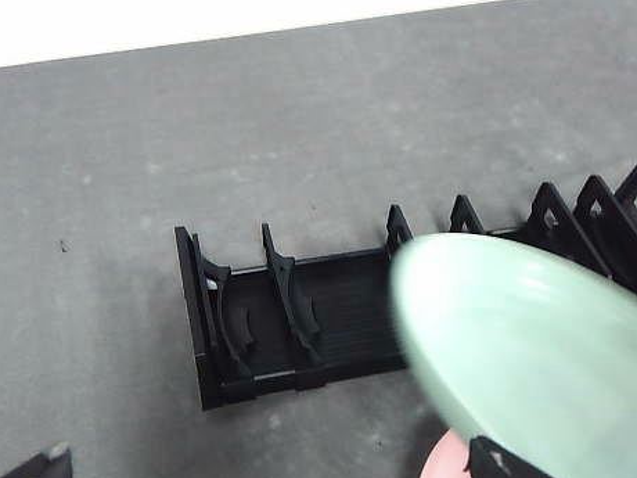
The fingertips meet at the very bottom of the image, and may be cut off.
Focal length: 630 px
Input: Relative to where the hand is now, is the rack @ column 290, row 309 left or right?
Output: For the rack @ column 290, row 309, it's right.
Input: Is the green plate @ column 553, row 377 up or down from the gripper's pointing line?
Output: Shift down.
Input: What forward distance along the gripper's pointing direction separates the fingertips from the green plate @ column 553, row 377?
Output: 19.4 cm forward.
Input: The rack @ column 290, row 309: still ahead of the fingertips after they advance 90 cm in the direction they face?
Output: No
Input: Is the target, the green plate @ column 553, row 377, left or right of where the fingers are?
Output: For the green plate @ column 553, row 377, it's right.
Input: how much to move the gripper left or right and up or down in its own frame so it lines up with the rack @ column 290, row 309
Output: The gripper should go 1.3 cm right and 10.8 cm down.
